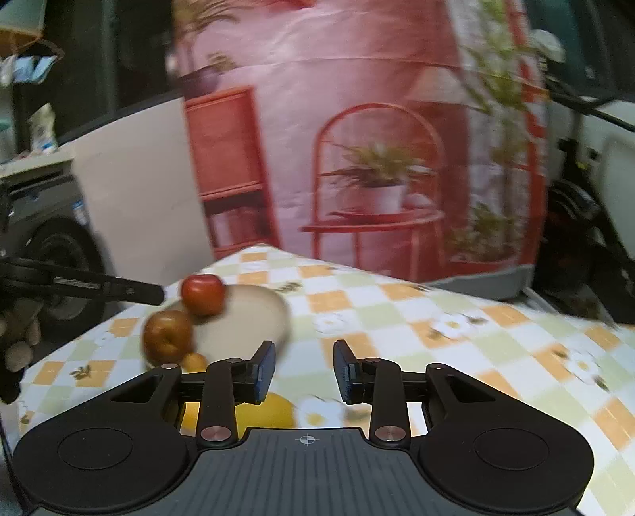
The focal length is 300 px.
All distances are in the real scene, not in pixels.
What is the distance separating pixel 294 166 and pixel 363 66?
362mm

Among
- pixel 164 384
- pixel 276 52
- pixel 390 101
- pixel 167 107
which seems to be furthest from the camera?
pixel 167 107

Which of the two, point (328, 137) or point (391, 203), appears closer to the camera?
point (328, 137)

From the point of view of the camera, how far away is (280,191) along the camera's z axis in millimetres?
812

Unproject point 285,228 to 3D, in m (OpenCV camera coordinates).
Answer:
(-0.054, -0.143, 0.862)

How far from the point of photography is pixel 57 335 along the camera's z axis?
2.520 ft

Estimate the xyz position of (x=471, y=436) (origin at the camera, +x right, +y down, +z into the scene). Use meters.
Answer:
(0.036, 0.034, 0.049)

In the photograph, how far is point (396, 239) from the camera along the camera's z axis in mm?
901

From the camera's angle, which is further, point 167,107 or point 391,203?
point 167,107

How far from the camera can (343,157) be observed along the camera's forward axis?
2.571ft

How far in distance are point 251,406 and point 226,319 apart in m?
0.21

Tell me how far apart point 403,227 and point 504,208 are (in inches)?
16.52

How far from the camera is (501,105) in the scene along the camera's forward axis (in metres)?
0.71

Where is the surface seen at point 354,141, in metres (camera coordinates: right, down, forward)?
(0.142, -0.383, 0.765)

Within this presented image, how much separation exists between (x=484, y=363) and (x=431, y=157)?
731mm

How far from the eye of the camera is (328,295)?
0.43m

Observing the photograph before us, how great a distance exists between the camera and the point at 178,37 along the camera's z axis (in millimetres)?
579

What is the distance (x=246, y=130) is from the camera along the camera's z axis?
727 mm

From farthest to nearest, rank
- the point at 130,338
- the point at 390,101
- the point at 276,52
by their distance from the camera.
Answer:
1. the point at 390,101
2. the point at 276,52
3. the point at 130,338

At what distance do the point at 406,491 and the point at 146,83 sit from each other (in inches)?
59.36

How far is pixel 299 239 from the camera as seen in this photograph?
0.88m

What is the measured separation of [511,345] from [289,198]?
68.9 cm

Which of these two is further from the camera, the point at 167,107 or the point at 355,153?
the point at 167,107
